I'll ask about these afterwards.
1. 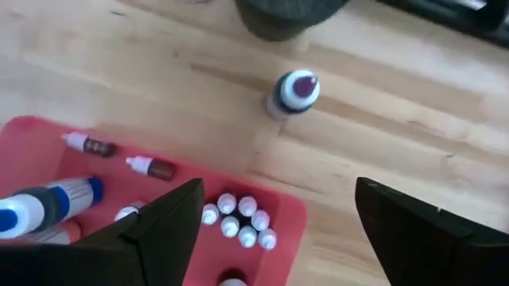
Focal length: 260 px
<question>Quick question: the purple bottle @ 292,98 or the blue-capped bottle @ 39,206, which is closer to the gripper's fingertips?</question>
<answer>the purple bottle</answer>
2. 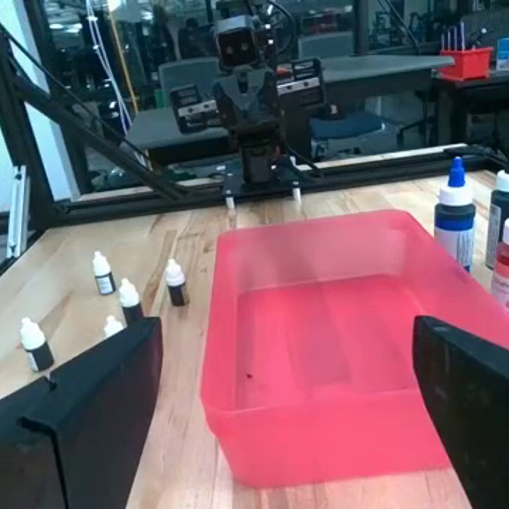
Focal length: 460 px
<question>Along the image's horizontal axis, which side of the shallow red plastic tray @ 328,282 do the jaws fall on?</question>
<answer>left</answer>
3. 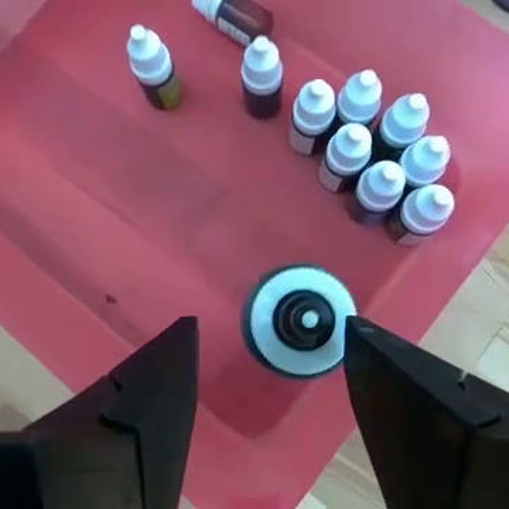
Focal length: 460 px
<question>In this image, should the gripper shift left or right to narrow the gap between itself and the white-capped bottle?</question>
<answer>right</answer>
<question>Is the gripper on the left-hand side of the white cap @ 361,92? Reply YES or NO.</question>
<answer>YES</answer>
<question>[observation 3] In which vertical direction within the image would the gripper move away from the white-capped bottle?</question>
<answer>down</answer>
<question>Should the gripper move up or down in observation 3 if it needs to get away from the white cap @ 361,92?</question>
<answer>down</answer>
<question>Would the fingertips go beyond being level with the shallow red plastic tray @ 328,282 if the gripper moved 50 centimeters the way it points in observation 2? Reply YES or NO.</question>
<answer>YES</answer>
